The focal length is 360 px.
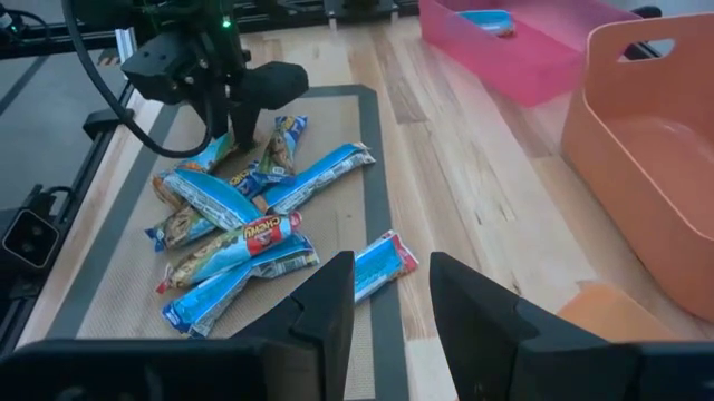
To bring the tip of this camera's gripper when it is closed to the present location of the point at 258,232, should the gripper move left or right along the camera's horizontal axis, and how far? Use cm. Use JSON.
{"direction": "left", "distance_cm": 9.4}

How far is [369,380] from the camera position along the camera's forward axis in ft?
0.87

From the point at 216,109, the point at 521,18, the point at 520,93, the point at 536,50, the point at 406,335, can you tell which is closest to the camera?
the point at 406,335

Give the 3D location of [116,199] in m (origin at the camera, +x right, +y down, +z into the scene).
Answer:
(-0.262, -0.002, 0.388)

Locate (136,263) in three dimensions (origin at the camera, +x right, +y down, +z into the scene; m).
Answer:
(-0.208, 0.058, 0.337)

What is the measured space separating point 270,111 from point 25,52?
48.5 centimetres

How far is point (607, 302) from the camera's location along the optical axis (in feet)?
0.80

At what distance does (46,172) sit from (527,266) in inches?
21.09

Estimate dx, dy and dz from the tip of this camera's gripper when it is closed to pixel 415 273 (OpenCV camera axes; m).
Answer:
(0.040, 0.045, 0.209)

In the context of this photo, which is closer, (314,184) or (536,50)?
(314,184)

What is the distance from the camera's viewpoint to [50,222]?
35.2 cm

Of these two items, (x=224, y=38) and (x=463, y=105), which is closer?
(x=224, y=38)

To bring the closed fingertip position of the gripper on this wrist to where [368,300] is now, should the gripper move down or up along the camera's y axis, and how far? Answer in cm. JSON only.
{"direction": "down", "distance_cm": 6.5}

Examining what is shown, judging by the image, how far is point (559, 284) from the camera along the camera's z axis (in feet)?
1.00

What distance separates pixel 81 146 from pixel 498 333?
1.789ft

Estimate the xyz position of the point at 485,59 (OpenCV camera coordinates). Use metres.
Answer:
(0.169, -0.189, 0.478)

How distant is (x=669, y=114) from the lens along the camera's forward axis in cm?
41.0

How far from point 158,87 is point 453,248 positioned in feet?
0.95

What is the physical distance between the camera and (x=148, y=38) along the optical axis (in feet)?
1.03

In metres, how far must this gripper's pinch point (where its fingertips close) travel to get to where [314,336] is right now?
0.05

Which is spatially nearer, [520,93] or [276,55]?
[520,93]

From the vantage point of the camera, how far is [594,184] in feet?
1.19

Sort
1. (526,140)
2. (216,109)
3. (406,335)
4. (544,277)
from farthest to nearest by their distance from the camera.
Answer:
(526,140) → (216,109) → (544,277) → (406,335)

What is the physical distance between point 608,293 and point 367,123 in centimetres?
30.6

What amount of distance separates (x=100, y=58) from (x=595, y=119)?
706 millimetres

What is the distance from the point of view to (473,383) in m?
0.07

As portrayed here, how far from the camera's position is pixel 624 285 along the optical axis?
30.3cm
